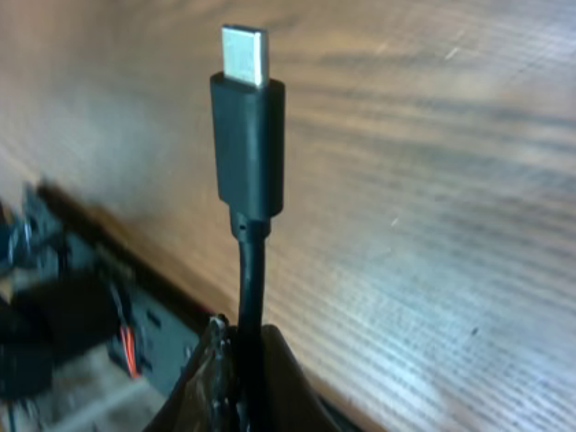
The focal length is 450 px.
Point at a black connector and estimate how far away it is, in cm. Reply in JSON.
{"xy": [248, 96], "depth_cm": 7.4}
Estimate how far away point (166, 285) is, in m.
0.332
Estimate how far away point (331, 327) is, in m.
0.256
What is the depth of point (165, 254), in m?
0.335
